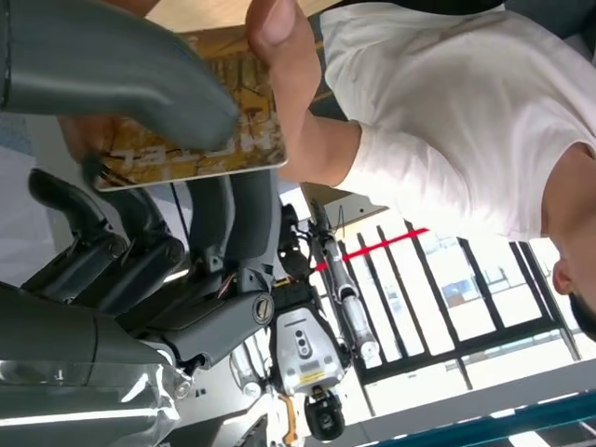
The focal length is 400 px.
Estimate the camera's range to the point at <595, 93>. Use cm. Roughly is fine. around 59 centimeters
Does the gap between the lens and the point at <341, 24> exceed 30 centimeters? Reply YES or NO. YES
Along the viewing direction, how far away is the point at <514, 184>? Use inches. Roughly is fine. around 23 inches
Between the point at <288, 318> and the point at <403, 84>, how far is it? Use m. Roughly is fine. around 1.40 meters
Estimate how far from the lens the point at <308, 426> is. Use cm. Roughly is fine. around 190 centimeters
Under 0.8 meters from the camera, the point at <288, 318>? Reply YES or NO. NO
